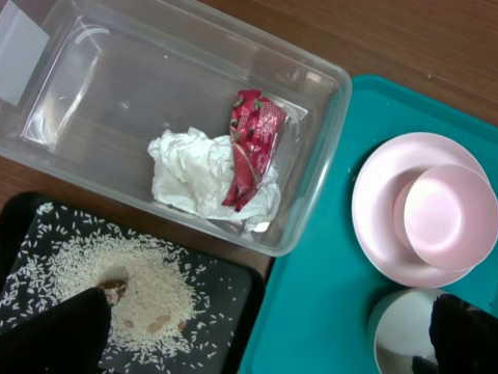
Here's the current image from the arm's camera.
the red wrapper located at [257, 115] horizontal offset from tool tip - left: 1.5 centimetres
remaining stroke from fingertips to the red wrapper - 28.5 centimetres
